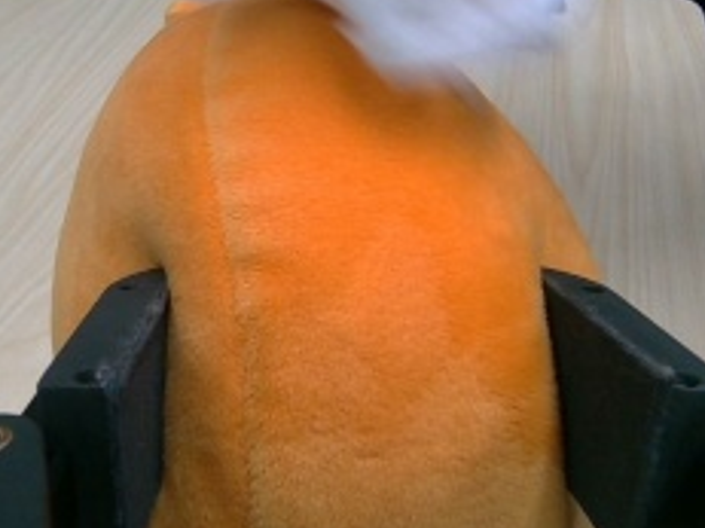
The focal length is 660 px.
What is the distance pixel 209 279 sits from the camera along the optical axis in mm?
81

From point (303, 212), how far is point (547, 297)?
0.123 feet

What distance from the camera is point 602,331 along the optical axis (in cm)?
8.3

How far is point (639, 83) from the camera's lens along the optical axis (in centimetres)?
33.3

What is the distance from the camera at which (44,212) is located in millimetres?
265

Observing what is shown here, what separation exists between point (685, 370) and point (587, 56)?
31.7 cm

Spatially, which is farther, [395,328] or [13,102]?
[13,102]

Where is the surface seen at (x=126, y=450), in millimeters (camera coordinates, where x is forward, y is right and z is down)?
(68, -24, 20)

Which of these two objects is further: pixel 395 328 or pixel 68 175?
pixel 68 175

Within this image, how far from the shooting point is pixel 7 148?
0.301m

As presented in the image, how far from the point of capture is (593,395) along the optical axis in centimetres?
8.4

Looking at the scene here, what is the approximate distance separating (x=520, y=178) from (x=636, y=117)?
23.4 centimetres

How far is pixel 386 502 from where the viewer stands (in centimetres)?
7.6

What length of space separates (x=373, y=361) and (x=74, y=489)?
1.41 inches

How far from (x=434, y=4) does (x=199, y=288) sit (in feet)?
0.195

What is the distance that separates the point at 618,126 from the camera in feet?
1.001

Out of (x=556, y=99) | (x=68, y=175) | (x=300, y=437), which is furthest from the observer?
(x=556, y=99)

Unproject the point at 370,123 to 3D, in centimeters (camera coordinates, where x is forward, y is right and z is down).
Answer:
(9.2, 0.2, -1.9)

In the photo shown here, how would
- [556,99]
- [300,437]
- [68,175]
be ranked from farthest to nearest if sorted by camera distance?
[556,99]
[68,175]
[300,437]

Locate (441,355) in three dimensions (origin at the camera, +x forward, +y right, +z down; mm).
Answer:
(81, 11, 11)

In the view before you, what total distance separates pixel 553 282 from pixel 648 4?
1.215ft

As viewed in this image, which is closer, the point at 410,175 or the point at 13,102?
the point at 410,175

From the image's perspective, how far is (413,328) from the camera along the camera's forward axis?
0.081 metres
